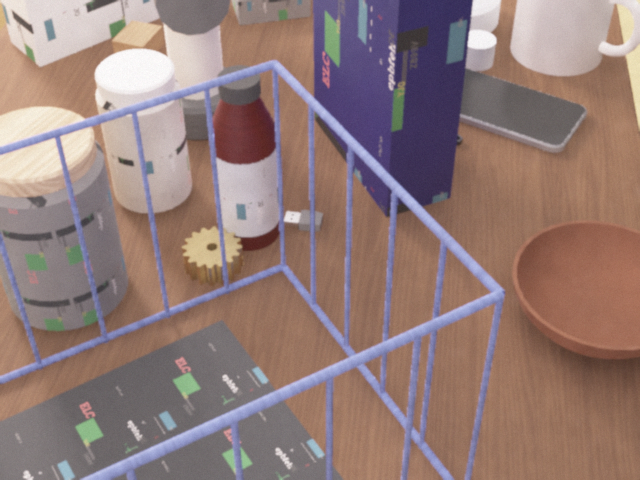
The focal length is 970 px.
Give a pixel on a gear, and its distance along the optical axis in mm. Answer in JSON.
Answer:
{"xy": [209, 256], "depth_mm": 725}

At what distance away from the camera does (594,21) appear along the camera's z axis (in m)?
0.896

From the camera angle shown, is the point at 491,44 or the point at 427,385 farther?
the point at 491,44

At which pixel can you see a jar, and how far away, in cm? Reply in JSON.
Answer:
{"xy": [53, 226], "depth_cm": 62.4}

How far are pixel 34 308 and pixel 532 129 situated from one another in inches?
17.77

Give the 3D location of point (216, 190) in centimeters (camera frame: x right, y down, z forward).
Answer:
(-7.0, -3.3, 65.3)

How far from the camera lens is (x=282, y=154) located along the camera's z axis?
33.27 inches

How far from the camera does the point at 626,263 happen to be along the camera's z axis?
723mm

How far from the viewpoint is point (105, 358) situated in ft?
2.226

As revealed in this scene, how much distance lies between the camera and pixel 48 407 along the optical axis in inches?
24.03

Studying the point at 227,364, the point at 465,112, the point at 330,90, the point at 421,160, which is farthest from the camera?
the point at 465,112

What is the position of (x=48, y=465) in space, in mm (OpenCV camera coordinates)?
(-163, 135, 579)

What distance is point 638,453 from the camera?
0.619 metres

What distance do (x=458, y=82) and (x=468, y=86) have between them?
0.190 meters

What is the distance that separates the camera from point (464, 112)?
875mm

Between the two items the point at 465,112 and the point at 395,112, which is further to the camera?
the point at 465,112

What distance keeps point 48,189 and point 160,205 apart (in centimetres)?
17.4

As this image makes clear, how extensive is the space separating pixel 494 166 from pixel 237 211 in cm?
23.9

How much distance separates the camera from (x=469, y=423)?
0.637 meters
